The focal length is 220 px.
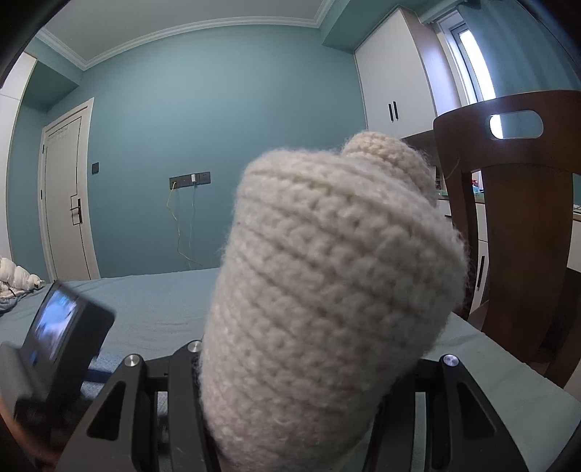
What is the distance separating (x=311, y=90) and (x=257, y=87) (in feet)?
1.571

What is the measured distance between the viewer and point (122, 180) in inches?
56.38

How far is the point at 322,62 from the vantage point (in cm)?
156.7

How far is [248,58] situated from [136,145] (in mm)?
1220

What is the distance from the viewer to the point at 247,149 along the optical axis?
5.386 ft

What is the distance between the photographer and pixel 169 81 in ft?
4.321

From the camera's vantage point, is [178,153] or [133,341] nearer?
[133,341]

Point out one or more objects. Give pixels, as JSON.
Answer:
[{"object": "brown wooden chair", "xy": [516, 218]}, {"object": "cream knitted garment", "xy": [327, 283]}, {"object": "pale teal sheet", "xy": [153, 305]}]

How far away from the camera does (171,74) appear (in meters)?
1.301

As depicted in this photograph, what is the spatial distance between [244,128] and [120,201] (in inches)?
47.66

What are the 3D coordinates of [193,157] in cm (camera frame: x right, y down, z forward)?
(-76.4, -70.9, 155.4)

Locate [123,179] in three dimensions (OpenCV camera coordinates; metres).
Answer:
(-1.399, -0.571, 1.432)

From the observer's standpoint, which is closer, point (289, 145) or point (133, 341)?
point (133, 341)

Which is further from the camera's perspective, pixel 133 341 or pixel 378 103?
pixel 378 103

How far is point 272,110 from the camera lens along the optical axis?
1.606m

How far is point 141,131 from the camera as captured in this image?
54.15 inches

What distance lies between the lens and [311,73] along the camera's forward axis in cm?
158.1

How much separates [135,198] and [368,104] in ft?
7.193
